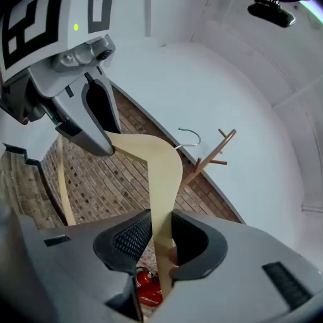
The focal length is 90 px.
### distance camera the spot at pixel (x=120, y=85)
72.5 cm.

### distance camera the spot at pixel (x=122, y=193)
73.0 cm.

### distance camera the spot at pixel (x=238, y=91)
73.1 cm.

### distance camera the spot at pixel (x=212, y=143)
65.6 cm.

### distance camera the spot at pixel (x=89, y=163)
74.6 cm.

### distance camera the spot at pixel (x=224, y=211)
71.0 cm.

